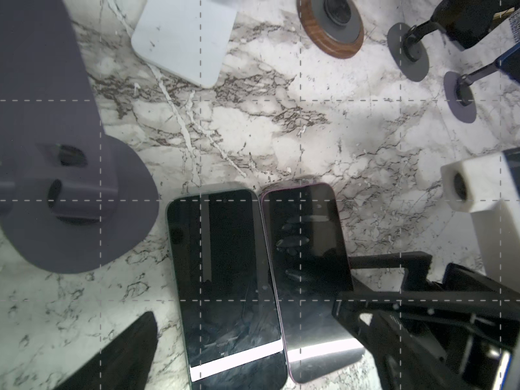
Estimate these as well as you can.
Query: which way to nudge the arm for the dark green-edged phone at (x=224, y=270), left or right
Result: left
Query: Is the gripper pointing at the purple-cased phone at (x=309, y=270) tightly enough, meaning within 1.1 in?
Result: no
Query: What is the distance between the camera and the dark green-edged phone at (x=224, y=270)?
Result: approx. 6.3 in
